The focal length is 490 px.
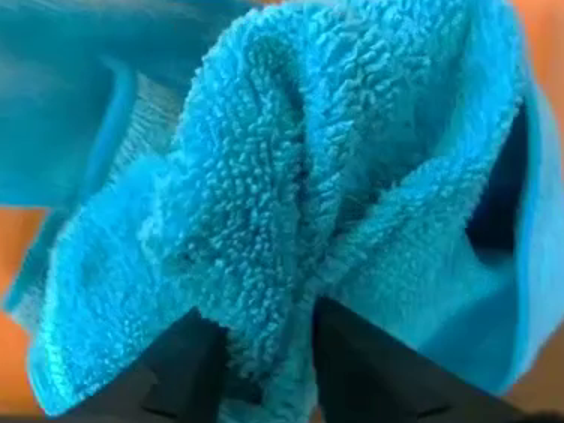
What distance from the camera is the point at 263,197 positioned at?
0.295 ft

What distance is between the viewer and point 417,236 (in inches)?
4.07

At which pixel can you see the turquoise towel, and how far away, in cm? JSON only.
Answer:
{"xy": [263, 317], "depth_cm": 9.2}

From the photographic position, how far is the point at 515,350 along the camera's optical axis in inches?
4.86

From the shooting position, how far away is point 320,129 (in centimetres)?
9.1

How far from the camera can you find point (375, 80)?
9.4 cm

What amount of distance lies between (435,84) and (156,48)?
64 mm

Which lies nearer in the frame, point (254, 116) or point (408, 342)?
point (254, 116)

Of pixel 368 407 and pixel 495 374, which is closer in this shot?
pixel 368 407

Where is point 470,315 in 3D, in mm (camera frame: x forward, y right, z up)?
(120, 45, -25)

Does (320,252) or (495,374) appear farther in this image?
(495,374)

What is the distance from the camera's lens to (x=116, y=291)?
0.10 m

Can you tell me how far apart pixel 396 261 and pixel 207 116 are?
0.162 ft

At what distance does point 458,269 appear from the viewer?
0.374 ft

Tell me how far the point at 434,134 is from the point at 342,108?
0.02 meters

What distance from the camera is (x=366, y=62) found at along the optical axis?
93 mm

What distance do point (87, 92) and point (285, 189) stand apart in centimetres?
5.9

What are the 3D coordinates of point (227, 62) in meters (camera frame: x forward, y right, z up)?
(0.088, -0.010, 0.027)
